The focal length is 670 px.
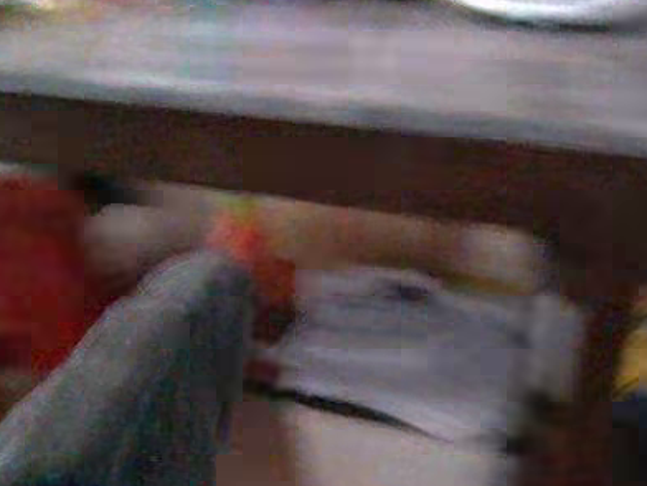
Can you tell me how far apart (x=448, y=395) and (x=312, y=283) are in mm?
310

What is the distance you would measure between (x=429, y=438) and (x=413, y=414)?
0.042 metres

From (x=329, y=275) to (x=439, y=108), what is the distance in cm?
62.9

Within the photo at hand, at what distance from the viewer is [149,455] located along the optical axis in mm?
68

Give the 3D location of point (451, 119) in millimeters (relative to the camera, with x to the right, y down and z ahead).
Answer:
(85, -82, 441)

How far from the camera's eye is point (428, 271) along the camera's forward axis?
1012 mm

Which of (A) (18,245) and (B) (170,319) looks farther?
(A) (18,245)

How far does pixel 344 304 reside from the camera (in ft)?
3.376

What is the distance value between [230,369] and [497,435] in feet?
2.660

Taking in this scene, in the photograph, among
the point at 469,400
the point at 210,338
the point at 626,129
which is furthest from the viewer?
the point at 469,400

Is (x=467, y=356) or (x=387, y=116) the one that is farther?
(x=467, y=356)

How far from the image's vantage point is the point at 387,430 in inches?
34.78

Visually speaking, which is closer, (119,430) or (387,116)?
(119,430)

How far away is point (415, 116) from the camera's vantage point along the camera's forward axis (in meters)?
0.448

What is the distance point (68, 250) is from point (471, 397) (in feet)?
1.820

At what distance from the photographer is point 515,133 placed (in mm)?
434

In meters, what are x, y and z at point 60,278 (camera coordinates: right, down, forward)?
(-0.333, 0.046, 0.898)

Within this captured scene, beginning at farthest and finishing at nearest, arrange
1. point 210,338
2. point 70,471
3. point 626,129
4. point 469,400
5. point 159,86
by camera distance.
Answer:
point 469,400 > point 159,86 > point 626,129 > point 210,338 > point 70,471

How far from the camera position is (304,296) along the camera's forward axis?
110.5cm

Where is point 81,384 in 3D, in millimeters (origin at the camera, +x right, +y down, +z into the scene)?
(-23, 14, 68)

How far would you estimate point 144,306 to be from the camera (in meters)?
0.081

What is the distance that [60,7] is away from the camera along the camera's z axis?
76.7 centimetres

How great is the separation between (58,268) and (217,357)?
873 millimetres
